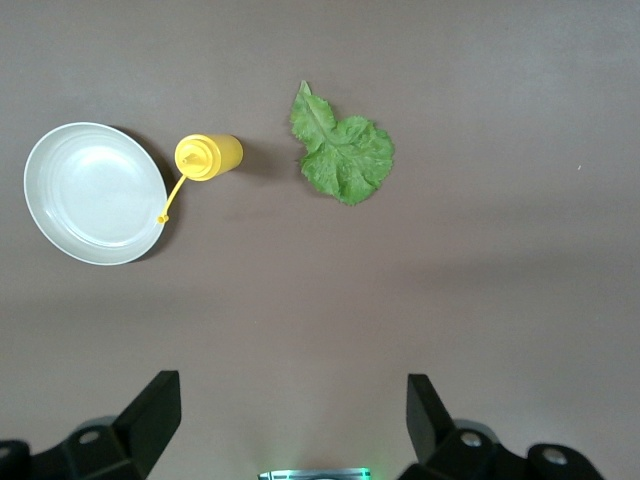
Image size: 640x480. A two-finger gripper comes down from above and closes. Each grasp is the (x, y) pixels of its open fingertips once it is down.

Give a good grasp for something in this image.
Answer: [[173, 147], [229, 169]]

